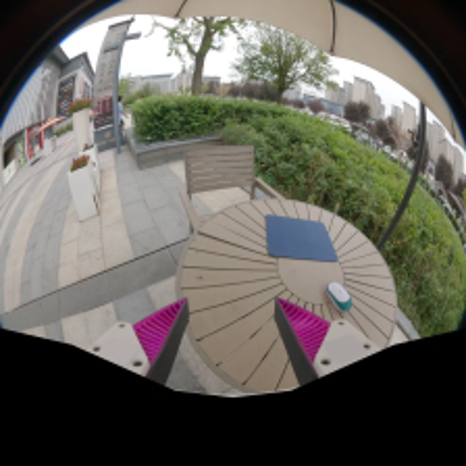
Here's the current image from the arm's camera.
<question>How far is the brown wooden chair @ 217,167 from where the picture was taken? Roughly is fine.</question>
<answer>The brown wooden chair @ 217,167 sits about 110 cm away.</answer>
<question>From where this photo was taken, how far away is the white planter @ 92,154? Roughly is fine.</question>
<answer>Around 188 cm.</answer>
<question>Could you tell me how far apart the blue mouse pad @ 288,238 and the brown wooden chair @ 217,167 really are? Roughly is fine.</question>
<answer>Straight line: 71 cm.</answer>
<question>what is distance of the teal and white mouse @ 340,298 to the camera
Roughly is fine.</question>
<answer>About 41 cm.</answer>
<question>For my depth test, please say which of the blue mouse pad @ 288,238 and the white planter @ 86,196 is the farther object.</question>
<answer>The white planter.</answer>
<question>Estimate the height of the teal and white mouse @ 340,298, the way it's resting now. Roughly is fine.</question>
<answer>It's 3 cm tall.</answer>
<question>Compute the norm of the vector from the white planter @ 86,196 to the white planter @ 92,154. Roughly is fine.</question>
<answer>roughly 97 cm</answer>
